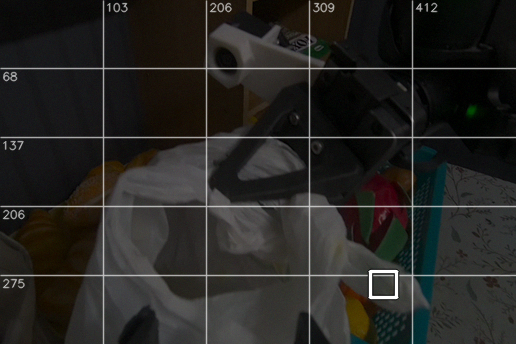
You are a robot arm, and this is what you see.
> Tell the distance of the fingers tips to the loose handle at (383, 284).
approximately 6.7 centimetres
